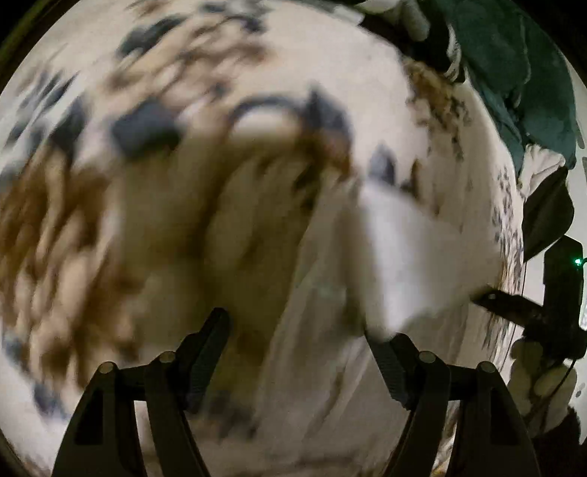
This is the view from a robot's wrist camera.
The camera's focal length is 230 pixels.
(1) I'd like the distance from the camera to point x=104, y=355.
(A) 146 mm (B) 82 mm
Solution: (B) 82 mm
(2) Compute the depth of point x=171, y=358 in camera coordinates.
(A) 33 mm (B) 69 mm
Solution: (B) 69 mm
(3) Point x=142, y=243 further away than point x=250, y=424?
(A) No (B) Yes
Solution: (A) No
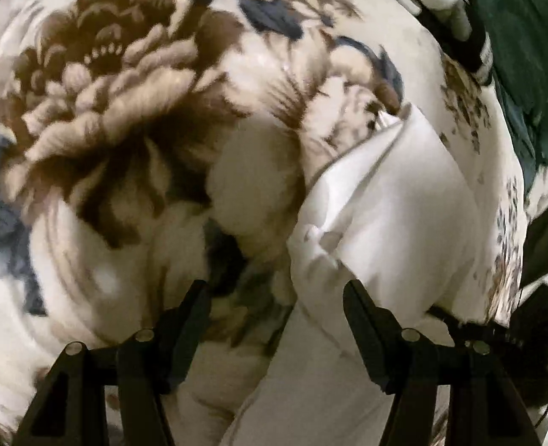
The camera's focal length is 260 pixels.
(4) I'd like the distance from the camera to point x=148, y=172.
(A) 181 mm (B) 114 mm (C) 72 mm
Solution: (B) 114 mm
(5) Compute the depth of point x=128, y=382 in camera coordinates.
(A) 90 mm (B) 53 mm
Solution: (B) 53 mm
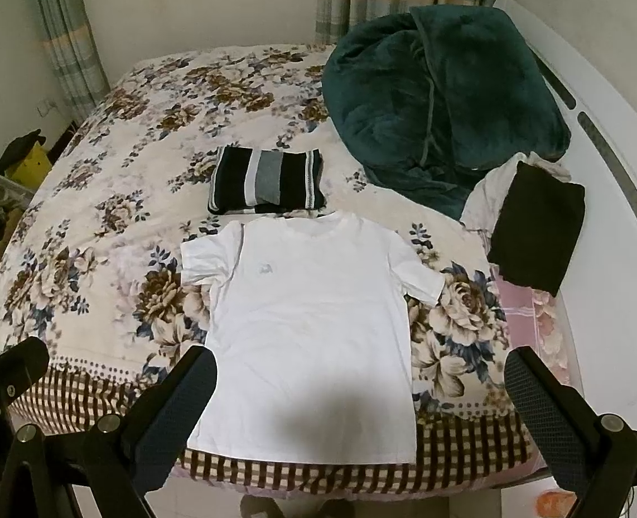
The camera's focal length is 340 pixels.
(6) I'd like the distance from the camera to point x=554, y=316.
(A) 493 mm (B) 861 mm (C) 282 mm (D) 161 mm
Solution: (B) 861 mm
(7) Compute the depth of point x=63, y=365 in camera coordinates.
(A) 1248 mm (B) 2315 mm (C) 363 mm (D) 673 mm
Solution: (D) 673 mm
